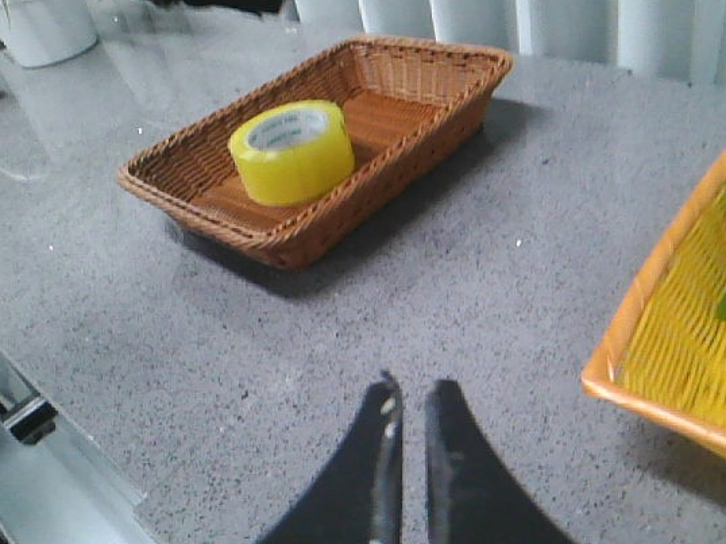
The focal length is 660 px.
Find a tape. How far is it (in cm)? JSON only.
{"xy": [293, 154], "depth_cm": 59.0}
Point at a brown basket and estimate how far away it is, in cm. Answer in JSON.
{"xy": [413, 97], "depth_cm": 75.0}
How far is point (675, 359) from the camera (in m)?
0.374
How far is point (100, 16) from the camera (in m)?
1.380
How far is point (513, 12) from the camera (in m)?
0.838
